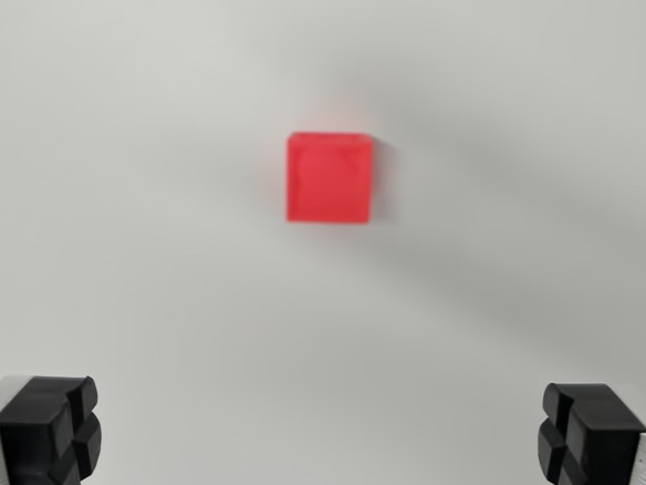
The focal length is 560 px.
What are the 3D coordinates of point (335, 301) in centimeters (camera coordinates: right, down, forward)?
(1.0, 4.6, 43.7)

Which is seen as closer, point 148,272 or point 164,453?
point 148,272

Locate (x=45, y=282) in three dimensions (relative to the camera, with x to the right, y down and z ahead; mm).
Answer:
(-214, 31, 438)

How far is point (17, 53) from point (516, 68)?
34.4 cm

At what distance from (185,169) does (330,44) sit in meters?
0.136

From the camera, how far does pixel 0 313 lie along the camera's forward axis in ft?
1.465

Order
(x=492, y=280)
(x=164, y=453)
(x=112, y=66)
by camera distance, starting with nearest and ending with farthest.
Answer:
(x=112, y=66) → (x=492, y=280) → (x=164, y=453)

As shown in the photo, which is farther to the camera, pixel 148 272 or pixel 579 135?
pixel 148 272

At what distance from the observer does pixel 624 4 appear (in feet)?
1.228

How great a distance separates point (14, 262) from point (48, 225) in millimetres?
42

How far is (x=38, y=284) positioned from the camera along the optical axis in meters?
0.439

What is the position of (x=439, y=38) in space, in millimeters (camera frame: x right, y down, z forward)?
(79, -139, 383)

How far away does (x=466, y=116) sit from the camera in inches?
15.60

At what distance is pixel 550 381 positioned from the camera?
1.477ft

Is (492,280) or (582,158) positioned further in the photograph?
(492,280)

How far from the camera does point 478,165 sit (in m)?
0.405

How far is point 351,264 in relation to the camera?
0.428m

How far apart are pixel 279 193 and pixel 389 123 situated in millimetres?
95

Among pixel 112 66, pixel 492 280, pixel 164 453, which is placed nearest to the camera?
pixel 112 66

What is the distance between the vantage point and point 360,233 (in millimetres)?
421

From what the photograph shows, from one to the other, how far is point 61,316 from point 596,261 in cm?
41.5

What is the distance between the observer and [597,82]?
0.388 meters
